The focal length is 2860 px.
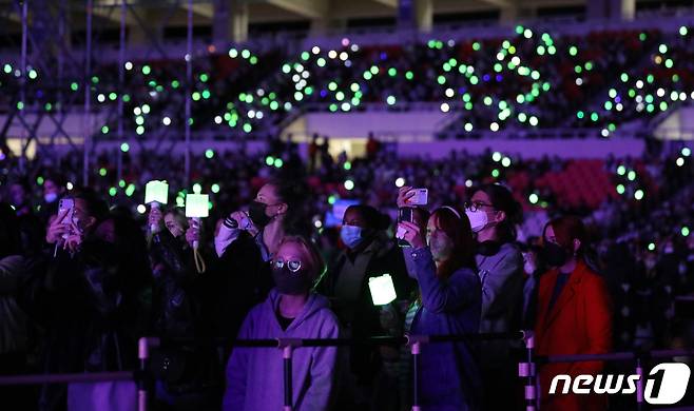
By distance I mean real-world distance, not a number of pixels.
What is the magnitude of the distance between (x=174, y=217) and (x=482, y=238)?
2.84 meters

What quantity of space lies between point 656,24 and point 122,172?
17.2 meters

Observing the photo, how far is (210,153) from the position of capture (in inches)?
2504

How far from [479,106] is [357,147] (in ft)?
18.1

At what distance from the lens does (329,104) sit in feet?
241

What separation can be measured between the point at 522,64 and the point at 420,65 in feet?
12.0

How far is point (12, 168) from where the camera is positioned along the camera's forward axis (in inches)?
1447

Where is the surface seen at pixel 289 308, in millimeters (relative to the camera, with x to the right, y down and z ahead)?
(-264, 472, 13133)

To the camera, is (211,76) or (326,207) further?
(211,76)

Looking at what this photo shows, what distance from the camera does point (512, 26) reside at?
2985 inches

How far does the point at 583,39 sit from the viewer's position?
72750 mm

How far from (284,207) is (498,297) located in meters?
2.17

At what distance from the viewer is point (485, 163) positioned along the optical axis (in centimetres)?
5797

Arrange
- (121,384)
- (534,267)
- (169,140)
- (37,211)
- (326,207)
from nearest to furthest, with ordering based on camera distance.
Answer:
(121,384) → (534,267) → (37,211) → (326,207) → (169,140)

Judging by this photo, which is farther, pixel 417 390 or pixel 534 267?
pixel 534 267

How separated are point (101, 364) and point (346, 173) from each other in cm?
4611

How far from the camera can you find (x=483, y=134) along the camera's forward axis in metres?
64.1

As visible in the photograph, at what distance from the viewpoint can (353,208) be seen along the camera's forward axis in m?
17.3

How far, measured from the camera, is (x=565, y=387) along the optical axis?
15.0m

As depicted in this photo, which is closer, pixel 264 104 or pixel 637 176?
pixel 637 176

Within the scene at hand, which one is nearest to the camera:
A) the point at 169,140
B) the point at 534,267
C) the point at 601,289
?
the point at 601,289

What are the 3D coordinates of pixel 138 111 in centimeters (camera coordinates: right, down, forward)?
(-415, -188, 5691)

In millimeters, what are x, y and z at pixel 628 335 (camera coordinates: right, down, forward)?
(3260, 1511, 33156)
